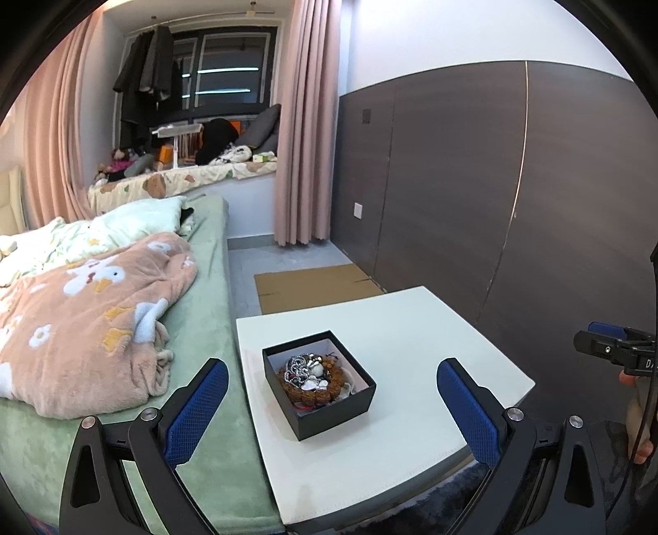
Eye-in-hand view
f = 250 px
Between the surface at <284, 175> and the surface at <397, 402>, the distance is 1.596 meters.
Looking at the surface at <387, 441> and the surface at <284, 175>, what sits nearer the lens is the surface at <387, 441>.
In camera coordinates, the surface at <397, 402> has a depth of 0.325 meters.
